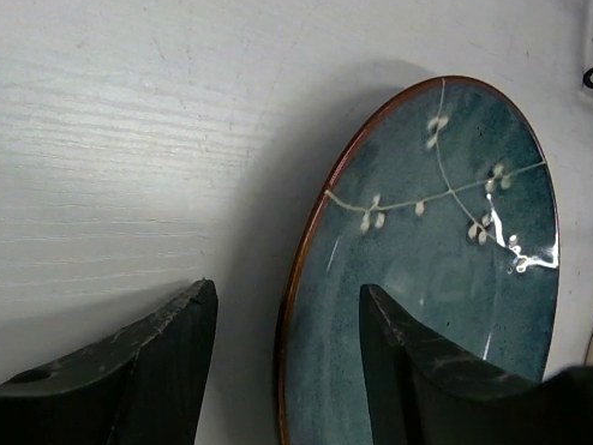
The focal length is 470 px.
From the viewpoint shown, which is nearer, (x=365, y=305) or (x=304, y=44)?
(x=365, y=305)

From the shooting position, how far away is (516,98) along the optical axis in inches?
11.22

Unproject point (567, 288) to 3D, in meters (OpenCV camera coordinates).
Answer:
(0.214, 0.052, 0.365)

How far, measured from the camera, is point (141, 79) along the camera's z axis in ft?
0.446

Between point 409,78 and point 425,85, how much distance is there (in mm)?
32

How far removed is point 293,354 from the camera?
6.51 inches

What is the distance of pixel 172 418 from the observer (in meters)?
0.100

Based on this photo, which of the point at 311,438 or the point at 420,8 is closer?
the point at 311,438

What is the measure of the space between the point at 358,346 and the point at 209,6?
0.139 metres

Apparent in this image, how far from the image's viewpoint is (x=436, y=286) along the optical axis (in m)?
0.230

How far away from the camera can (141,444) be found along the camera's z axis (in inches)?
3.21

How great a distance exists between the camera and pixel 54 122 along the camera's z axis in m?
0.122

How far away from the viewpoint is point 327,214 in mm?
166

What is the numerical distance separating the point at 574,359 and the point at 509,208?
0.724 ft

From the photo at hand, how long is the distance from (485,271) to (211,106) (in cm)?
17.8

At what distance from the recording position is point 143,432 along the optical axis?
0.272 ft

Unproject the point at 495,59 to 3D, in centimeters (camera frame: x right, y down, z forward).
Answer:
(11.1, -9.1, 26.4)

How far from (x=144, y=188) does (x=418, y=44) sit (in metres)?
0.147

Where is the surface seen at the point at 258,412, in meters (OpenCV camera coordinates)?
(-0.014, 0.071, 0.172)

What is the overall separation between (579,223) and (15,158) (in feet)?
1.280

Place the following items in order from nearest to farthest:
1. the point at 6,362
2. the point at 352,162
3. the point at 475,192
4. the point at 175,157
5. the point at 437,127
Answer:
the point at 6,362, the point at 175,157, the point at 352,162, the point at 437,127, the point at 475,192

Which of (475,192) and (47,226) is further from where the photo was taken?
(475,192)

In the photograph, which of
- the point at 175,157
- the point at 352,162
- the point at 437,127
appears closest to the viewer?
the point at 175,157
